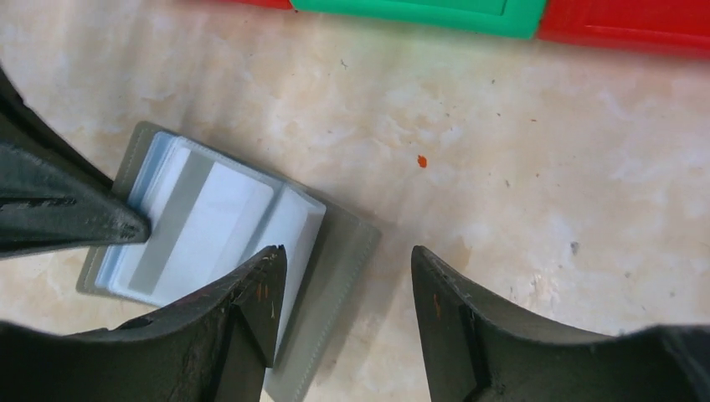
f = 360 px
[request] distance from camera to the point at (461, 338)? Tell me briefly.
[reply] Close to 8.0 centimeters.
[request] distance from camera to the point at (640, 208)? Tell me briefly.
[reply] Estimated at 17.1 centimeters.
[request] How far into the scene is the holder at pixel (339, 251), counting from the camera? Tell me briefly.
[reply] 20.8 centimeters, roughly.
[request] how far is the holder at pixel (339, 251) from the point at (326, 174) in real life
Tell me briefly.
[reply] Estimated: 4.5 centimeters.
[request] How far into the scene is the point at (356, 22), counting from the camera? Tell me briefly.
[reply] 21.1 centimeters.
